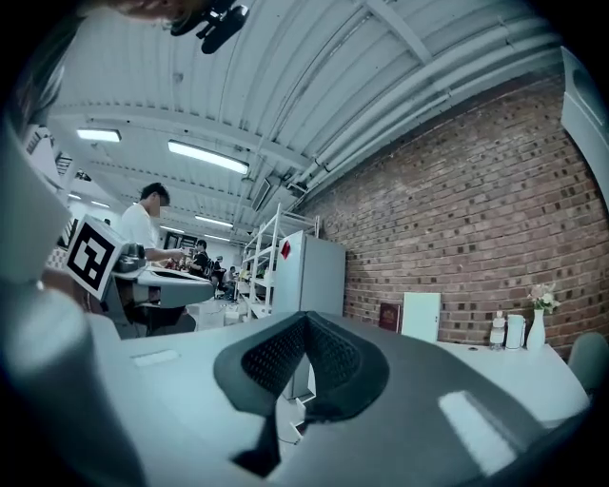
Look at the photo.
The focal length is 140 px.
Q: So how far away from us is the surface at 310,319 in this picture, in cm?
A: Roughly 9.6 centimeters.
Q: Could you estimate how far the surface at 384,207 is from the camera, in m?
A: It's roughly 1.179 meters from the lens.
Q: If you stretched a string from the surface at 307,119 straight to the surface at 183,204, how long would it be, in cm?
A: It comes to 428.4 centimeters.
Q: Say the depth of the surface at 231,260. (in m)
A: The camera is 4.708 meters from the surface at 231,260.
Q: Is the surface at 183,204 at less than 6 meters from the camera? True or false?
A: true
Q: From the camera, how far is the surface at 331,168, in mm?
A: I'd estimate 1643 millimeters.
